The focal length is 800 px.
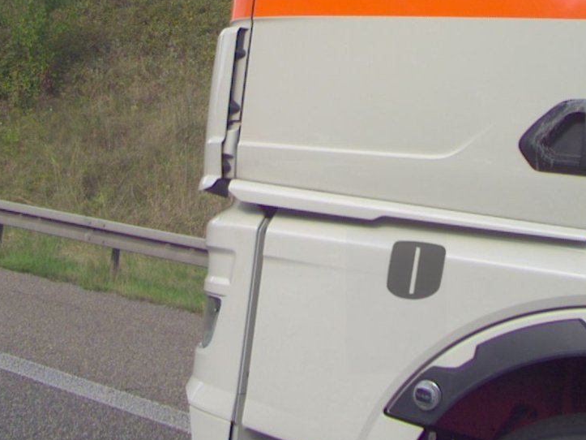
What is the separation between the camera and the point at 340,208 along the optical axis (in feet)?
7.94

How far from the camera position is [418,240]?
2333mm

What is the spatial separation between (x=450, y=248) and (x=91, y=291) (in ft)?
23.0

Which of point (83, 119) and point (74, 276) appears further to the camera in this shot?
point (83, 119)

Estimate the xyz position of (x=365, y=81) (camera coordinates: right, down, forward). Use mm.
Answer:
(212, -399, 2400)

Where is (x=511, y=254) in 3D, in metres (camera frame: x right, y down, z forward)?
(0.58, 0.09, 2.24)

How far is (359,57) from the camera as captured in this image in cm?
241

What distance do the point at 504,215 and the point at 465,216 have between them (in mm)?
102

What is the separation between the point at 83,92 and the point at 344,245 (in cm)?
1768

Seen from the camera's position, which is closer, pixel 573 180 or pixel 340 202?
pixel 573 180

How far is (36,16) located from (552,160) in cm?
1778

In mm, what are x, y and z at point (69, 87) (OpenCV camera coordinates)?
(-5510, -3126, 19046)

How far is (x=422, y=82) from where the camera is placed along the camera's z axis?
91.3 inches

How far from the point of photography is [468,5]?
2259 mm

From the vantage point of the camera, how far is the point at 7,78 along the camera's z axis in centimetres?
1863

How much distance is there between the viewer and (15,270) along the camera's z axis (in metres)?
9.63

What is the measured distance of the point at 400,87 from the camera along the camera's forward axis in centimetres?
236

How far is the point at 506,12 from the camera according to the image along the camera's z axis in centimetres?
223

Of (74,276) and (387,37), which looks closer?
(387,37)

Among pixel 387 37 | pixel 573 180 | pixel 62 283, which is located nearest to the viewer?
pixel 573 180

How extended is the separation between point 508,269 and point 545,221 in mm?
155

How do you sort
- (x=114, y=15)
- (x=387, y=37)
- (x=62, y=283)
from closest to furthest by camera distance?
(x=387, y=37) → (x=62, y=283) → (x=114, y=15)

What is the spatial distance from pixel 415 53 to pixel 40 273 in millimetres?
8219
